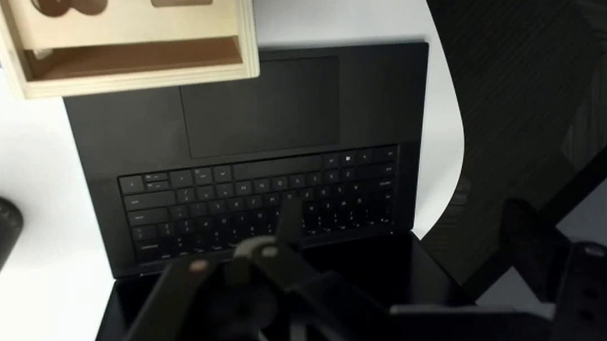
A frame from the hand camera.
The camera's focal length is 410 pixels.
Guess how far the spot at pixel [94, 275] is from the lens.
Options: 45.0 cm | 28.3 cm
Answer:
45.0 cm
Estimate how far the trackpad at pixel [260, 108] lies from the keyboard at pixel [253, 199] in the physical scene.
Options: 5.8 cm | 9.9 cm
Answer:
9.9 cm
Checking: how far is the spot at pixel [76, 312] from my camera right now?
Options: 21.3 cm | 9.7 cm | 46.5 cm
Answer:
46.5 cm
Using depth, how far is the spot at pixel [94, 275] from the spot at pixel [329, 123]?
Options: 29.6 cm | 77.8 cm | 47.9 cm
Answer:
29.6 cm
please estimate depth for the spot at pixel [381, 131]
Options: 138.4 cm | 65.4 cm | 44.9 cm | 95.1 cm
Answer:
44.9 cm
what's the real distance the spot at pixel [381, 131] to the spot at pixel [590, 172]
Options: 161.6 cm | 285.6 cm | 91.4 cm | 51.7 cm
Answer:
161.6 cm
